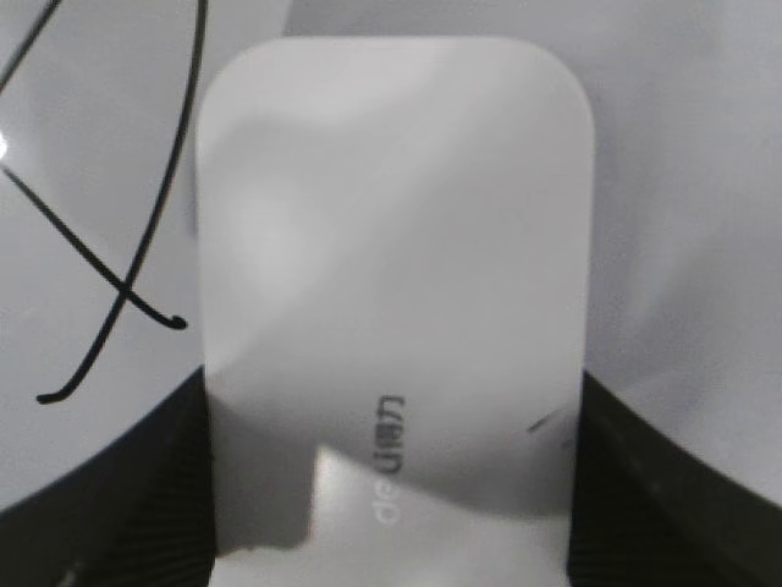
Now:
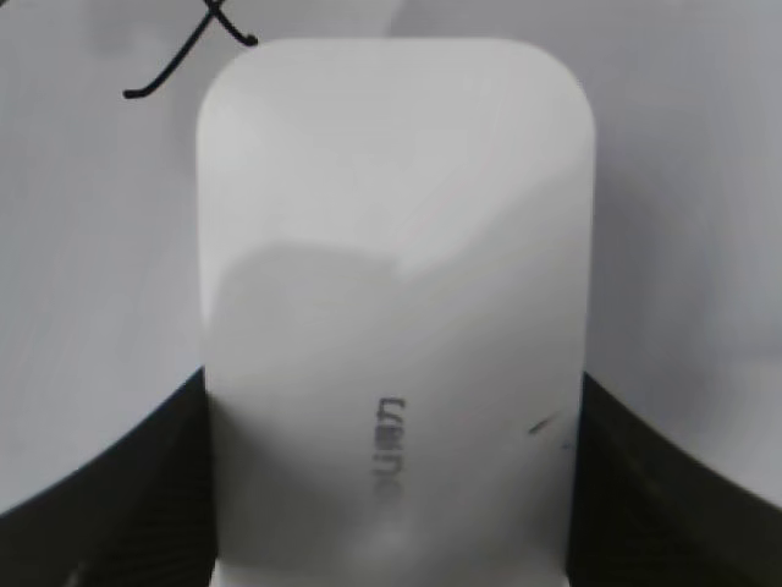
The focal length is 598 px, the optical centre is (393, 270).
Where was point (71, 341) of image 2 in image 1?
out of view
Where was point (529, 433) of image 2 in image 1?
moved
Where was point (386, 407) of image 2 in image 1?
moved
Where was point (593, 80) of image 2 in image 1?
[600, 297]
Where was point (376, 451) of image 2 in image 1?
moved
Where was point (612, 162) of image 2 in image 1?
[629, 385]
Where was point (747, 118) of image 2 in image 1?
out of view
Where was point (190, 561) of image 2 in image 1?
on the gripper
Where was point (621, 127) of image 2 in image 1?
[637, 348]
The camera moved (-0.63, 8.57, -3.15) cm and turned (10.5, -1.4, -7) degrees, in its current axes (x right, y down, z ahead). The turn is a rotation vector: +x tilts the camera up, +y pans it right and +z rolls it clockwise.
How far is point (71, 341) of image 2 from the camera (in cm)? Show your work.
Same point in image 1: out of view, so can't triangulate
Depth by eye: about 16.9 cm
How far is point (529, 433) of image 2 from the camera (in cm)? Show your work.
Same point in image 1: it moved, so can't triangulate
Depth by eye: about 9.6 cm
